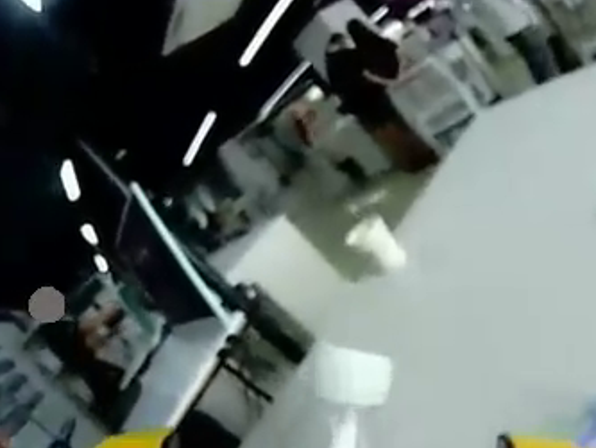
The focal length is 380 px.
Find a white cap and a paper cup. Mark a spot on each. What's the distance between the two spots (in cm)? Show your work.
White cap: at (355, 379), depth ≈ 12.5 cm
Paper cup: at (371, 235), depth ≈ 63.6 cm
Gap across the image ≈ 11.3 cm
Depth gap = 63.6 - 12.5 = 51.1 cm
Straight-line distance = sqrt(gap across the image^2 + depth gap^2) = sqrt(11.3^2 + 51.1^2) = 52.3 cm
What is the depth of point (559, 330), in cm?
30.9
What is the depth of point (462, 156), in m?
0.815
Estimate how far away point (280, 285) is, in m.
1.989
